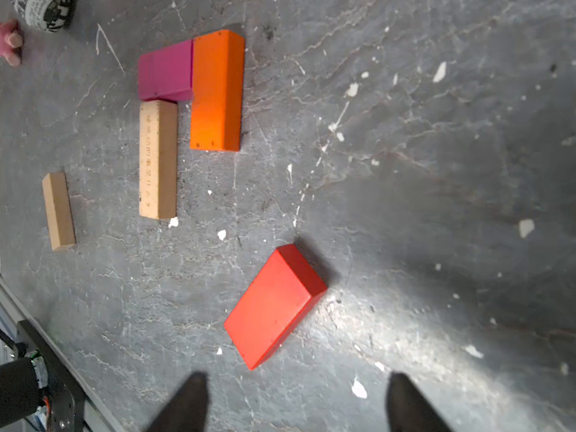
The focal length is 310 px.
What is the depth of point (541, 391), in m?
0.108
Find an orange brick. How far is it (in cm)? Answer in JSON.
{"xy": [217, 66], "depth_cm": 17.3}
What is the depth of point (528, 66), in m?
0.106
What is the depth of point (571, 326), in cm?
10.3
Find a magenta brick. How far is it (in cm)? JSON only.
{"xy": [165, 66], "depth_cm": 20.0}
